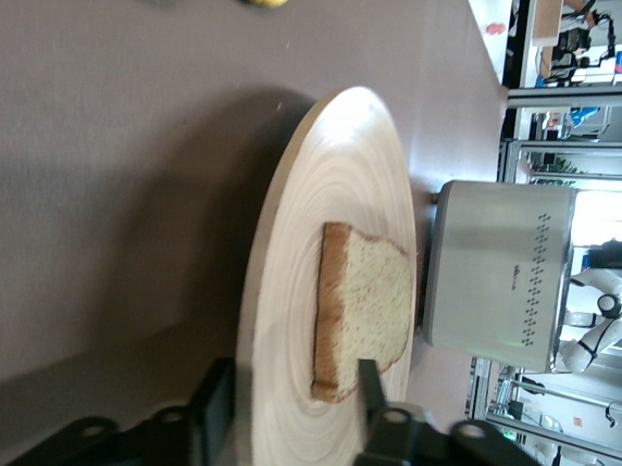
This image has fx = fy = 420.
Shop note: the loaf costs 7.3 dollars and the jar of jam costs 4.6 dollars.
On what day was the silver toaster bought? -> Can't tell from the photo
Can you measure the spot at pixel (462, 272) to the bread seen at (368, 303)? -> ~299 millimeters
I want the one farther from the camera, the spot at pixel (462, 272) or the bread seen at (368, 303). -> The spot at pixel (462, 272)
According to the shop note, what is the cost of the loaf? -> 7.3 dollars
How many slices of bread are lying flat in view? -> One
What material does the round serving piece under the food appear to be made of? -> Wood
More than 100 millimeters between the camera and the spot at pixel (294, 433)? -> Yes
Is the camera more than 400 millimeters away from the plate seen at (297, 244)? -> No
